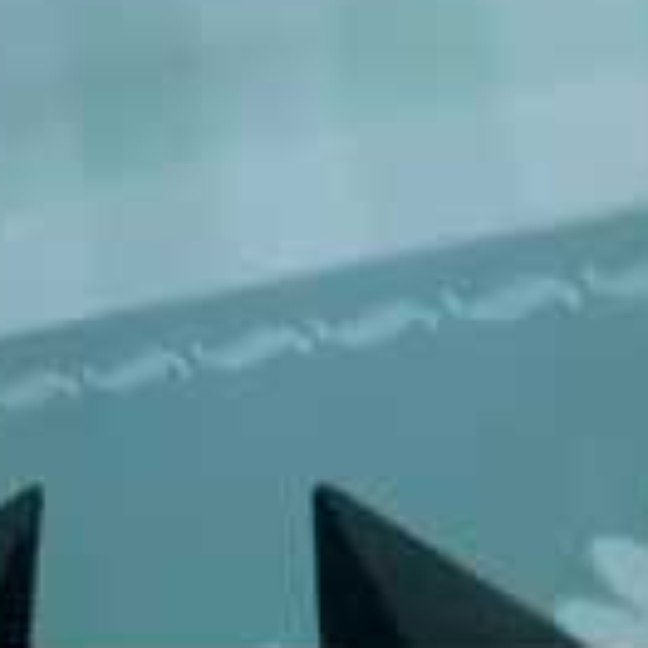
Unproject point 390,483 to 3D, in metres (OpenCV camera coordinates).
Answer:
(0.018, 0.045, 0.323)

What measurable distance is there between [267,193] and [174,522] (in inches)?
4.03

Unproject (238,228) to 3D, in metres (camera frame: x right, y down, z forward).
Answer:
(-0.025, -0.028, 0.330)

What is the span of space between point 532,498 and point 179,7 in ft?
0.568

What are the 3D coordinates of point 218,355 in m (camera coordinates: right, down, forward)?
(-0.031, 0.009, 0.332)

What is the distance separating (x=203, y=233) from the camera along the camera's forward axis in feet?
1.089

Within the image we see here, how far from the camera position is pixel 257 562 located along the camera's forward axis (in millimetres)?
332

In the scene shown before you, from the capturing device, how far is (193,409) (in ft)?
1.097

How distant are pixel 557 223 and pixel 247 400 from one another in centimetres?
9.9

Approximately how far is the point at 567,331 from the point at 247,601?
12.0cm

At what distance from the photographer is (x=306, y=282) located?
326mm

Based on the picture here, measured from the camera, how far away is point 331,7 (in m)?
0.323

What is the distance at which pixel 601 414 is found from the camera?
0.311m

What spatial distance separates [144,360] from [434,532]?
0.320ft

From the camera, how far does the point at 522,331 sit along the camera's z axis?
0.315 metres

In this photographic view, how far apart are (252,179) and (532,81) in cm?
8.1

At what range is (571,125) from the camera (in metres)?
0.311

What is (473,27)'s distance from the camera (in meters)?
0.315
